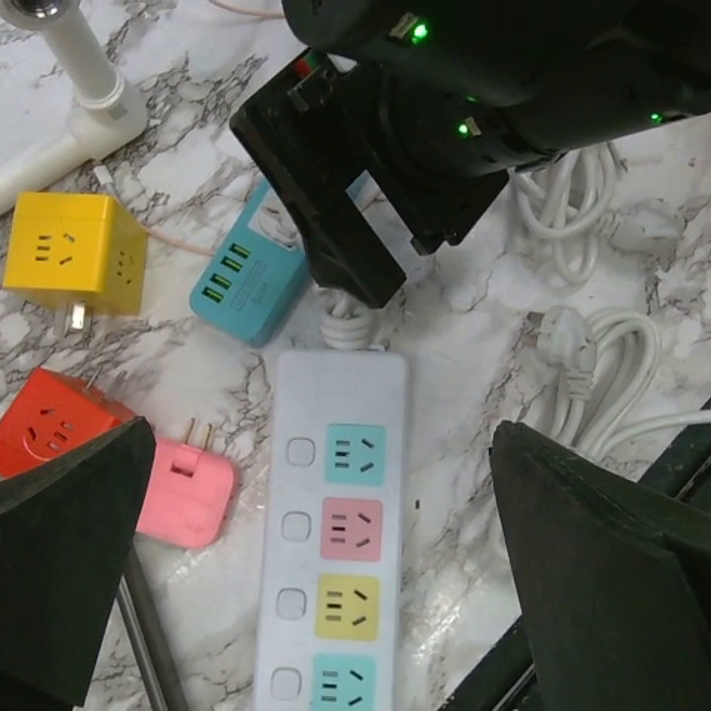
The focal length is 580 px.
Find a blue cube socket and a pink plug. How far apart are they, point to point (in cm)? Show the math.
Blue cube socket: at (254, 280), depth ≈ 35.0 cm
Pink plug: at (191, 485), depth ≈ 34.7 cm
Difference in the image plane ≈ 12.8 cm
Depth difference = 35.0 − 34.7 = 0.3 cm
Distance = √(difference in the image plane² + depth difference²) = √(12.8² + 0.3²) = 12.8 cm
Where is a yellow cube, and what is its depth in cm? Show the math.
Position in the image: (76, 245)
Edges: (9, 246), (146, 257)
Span in the image = √((146 − 9)² + (257 − 246)²) = 137 px
Actual span ≈ 7.9 cm
Depth = focal length × actual span / span in the image = 580 × 7.9 / 137 = 33.4 cm
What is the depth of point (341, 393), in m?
0.338
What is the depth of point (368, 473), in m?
0.331
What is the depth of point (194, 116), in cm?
40.5
